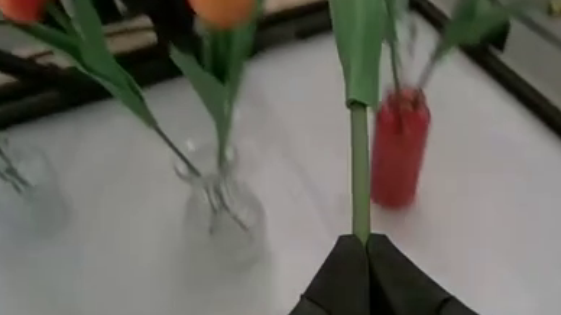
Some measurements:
How far off is the spot at (298, 314) from whoever took this picture? Answer: About 6.7 cm.
20 cm — is the spot at (164, 247) closer than that to the camera? Answer yes or no. Answer: No.
What's the distance from my viewpoint to the spot at (87, 270)? Answer: About 48.2 cm.
How far is the spot at (396, 308) located from the spot at (122, 39)? Answer: About 72.9 cm.
Need to know if the spot at (398, 263) is further from the camera than the spot at (315, 133). Answer yes or no. Answer: No.
Work out how far the spot at (122, 39) is from the camera's viewpoint. Answer: About 72.5 cm.
